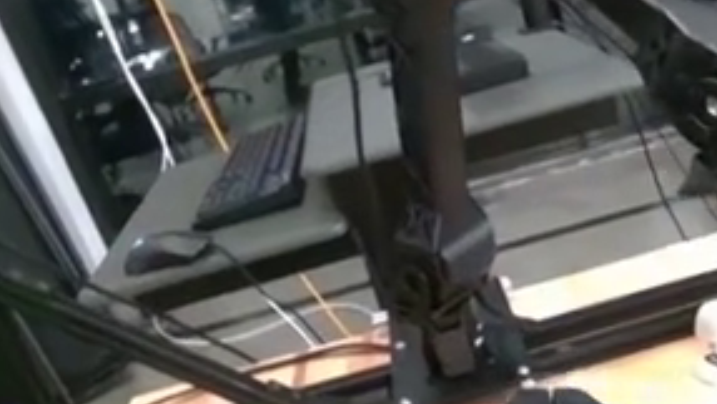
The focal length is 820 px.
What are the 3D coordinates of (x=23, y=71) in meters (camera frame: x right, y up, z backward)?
(-1.351, 0.522, -3.626)

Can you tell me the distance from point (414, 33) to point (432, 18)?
1.6 cm

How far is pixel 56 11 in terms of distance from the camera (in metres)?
3.740

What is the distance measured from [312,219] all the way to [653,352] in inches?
21.34

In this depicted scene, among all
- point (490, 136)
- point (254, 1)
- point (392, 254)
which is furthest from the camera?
point (254, 1)

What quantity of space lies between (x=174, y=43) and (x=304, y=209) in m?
2.759

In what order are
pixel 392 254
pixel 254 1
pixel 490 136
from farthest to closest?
1. pixel 254 1
2. pixel 490 136
3. pixel 392 254

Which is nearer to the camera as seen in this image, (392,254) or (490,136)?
(392,254)

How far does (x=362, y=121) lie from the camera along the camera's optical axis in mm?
1131

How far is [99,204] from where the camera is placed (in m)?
3.727

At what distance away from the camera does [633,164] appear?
3.446m

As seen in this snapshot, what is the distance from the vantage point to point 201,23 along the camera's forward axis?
375.3cm

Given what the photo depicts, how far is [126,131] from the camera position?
12.637ft

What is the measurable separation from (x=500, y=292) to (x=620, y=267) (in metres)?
0.173

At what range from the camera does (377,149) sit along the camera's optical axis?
39.77 inches

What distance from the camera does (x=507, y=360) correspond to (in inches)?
27.20

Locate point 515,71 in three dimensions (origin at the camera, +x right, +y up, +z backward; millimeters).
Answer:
(231, 188, -1176)

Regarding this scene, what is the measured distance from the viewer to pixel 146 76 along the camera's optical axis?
3784mm

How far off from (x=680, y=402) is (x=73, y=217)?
3335mm

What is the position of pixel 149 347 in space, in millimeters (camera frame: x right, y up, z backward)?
(-172, -124, -703)

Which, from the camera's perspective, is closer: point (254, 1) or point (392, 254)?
point (392, 254)

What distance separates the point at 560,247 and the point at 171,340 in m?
2.378
